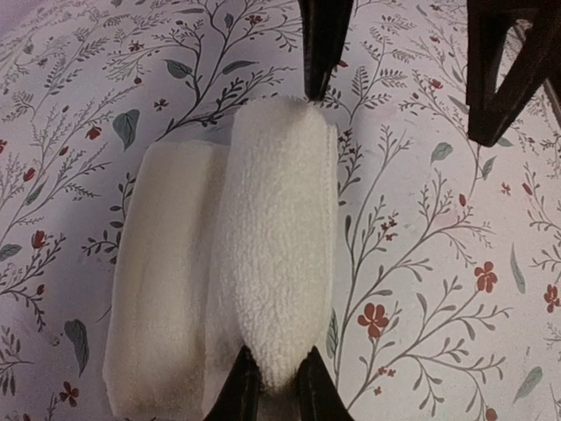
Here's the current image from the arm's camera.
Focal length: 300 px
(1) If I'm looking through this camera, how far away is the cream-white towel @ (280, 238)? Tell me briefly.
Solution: The camera sees the cream-white towel @ (280, 238) at a depth of 8.7cm.
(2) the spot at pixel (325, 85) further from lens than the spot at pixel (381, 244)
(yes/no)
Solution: No.
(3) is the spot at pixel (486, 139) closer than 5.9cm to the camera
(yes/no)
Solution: No.
